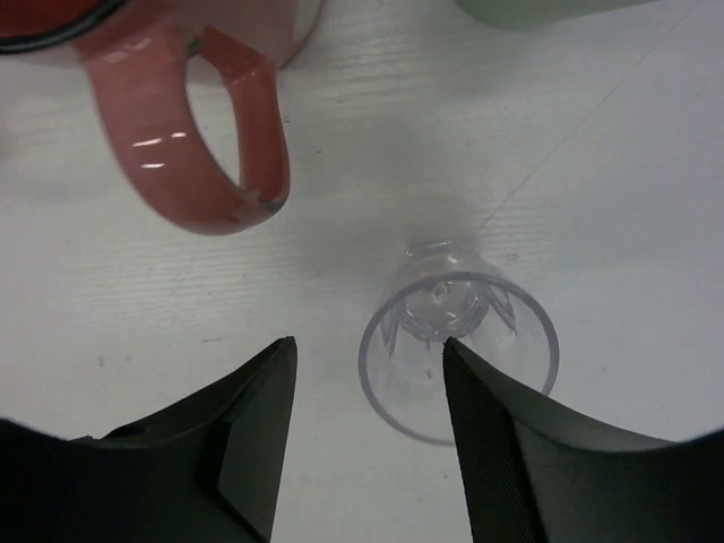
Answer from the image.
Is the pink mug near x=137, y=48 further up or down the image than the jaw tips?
In the image, the pink mug near x=137, y=48 appears further up.
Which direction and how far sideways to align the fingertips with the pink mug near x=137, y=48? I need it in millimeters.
Looks like 43 mm left.
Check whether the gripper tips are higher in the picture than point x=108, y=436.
Yes.
